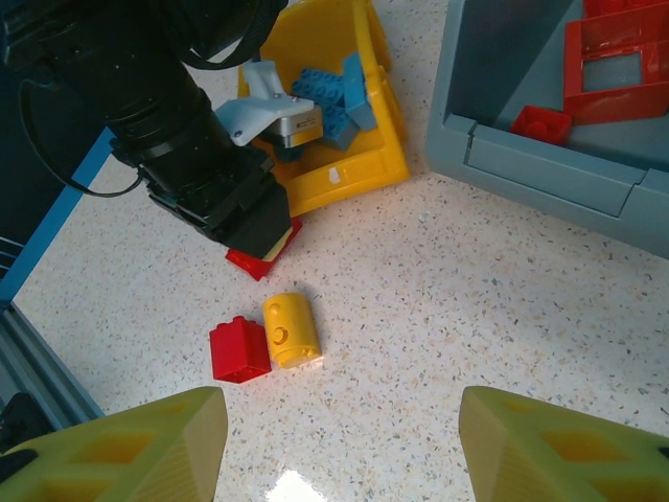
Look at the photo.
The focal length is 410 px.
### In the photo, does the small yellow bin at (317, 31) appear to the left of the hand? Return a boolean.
True

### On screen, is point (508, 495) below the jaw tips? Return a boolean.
True.

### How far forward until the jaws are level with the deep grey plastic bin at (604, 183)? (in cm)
13.6 cm.

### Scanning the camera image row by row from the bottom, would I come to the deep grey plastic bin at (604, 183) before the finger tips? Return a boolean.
False.

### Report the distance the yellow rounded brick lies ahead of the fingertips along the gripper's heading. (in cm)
16.3 cm.

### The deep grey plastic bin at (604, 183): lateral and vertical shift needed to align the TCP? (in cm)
13.6 cm to the right, 1.3 cm up.

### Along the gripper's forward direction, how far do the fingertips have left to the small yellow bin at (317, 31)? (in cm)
35.1 cm.

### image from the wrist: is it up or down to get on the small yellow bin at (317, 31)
Up.

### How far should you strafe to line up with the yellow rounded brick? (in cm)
3.2 cm to the left.

